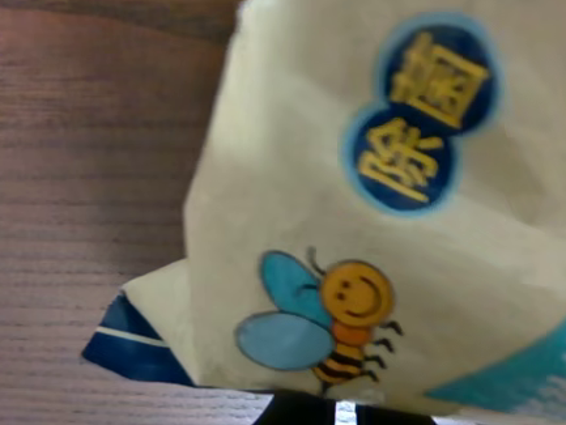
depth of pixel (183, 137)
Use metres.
~0.085 m

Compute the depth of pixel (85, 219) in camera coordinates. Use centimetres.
~9.4 cm

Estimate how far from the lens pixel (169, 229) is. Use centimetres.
~9.2 cm

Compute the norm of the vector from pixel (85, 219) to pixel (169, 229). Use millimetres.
~18 mm

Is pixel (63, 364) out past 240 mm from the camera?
nope

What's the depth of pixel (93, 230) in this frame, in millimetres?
~95 mm

